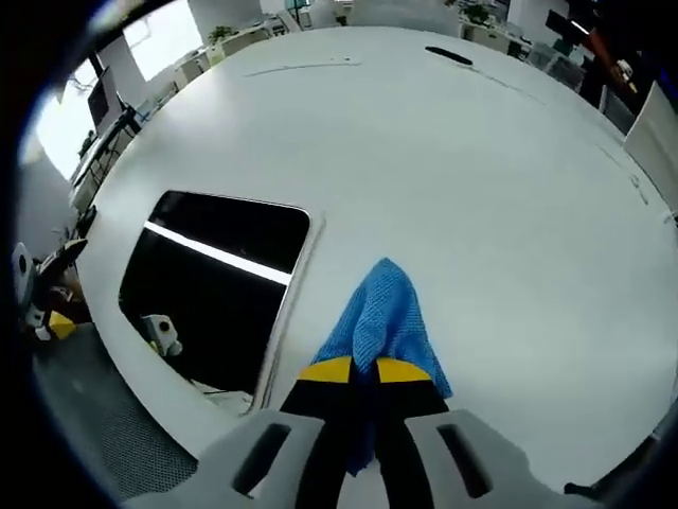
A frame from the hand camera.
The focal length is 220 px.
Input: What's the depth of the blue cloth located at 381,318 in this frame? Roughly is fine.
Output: 11 cm
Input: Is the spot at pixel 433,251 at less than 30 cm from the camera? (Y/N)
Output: Y
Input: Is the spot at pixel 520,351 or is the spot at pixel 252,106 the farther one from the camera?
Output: the spot at pixel 252,106
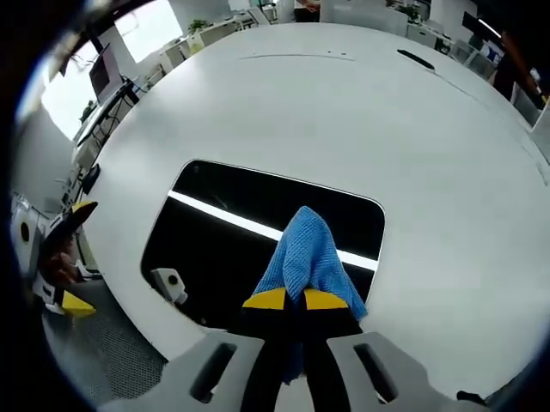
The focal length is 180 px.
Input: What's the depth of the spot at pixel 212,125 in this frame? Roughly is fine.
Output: 23 cm
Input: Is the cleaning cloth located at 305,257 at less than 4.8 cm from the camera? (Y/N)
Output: N
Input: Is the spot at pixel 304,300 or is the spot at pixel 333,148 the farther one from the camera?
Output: the spot at pixel 333,148
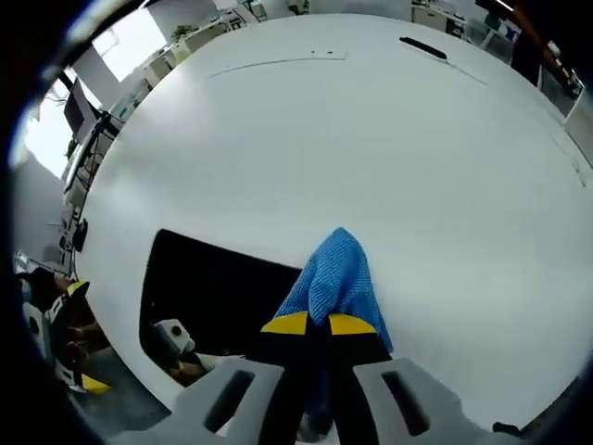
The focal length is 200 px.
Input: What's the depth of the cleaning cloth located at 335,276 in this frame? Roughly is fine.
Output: 10 cm
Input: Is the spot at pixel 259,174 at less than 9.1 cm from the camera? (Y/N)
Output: N
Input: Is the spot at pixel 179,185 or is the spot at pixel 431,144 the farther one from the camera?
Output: the spot at pixel 179,185
